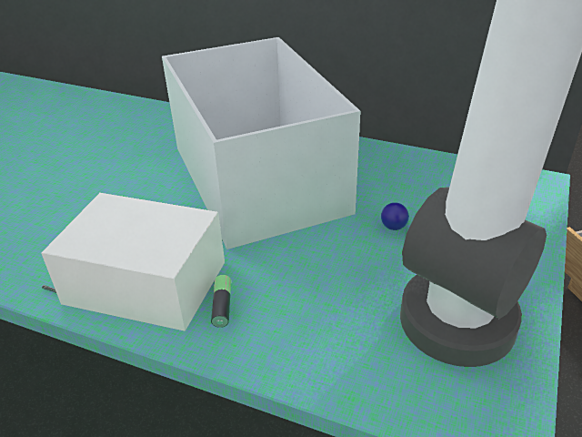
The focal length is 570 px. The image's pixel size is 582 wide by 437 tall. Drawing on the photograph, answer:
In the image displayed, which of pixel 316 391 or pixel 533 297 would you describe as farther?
pixel 533 297

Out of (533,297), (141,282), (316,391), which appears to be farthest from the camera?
(533,297)

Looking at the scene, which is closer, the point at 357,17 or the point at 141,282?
the point at 141,282

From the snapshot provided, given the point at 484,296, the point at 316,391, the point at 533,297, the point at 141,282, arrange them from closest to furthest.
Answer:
the point at 484,296 → the point at 316,391 → the point at 141,282 → the point at 533,297

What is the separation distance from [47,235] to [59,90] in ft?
1.674

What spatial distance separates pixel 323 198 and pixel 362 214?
0.077 meters

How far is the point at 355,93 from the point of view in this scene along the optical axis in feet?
3.805

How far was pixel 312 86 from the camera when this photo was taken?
874 millimetres

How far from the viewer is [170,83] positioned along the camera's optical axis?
2.963 feet

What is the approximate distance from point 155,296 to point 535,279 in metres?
0.476

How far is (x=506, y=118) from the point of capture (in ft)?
1.633

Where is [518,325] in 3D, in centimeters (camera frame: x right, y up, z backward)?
(25.3, -11.9, -63.2)

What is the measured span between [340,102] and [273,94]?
0.263 meters

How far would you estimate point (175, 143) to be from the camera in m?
1.037

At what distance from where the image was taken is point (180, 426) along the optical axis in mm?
1416

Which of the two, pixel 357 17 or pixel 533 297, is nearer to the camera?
pixel 533 297

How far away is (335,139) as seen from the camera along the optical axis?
2.502 feet

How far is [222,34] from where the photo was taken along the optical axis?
120.2 centimetres

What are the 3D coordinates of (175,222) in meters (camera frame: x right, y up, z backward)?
(-0.143, -0.005, -0.709)

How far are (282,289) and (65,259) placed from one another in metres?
0.262

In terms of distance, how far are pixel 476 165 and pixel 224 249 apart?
38.8 centimetres

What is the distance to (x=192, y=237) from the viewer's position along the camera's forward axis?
68.5cm

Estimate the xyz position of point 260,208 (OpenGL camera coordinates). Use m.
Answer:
(-0.041, 0.014, -0.780)
